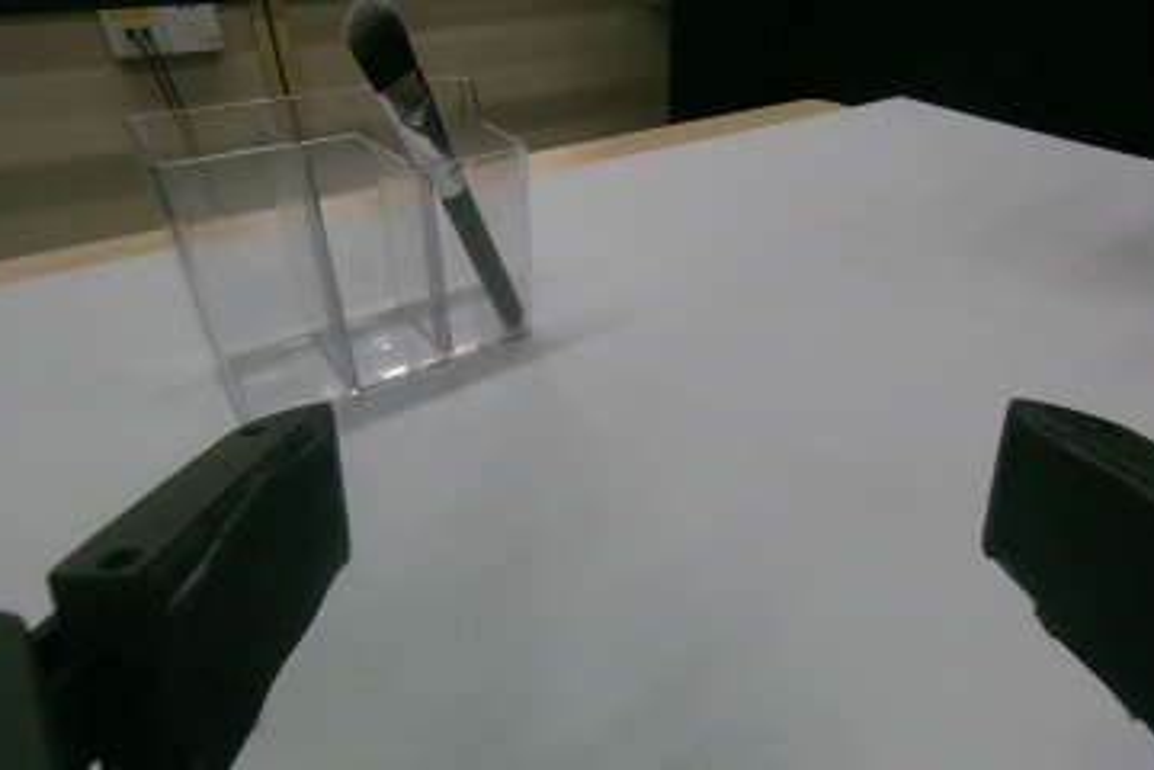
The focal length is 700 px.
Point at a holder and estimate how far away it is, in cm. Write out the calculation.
Location: (338, 293)
Edges: (186, 270), (528, 182)
Size in the image = √((528 - 186)² + (270 - 182)²) = 353 px
True size ≈ 12.5 cm
Distance from the camera = focal length × true size / size in the image = 700 × 12.5 / 353 = 24.8 cm
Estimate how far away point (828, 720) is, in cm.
17.3
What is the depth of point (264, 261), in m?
0.23
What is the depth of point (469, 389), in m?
0.28
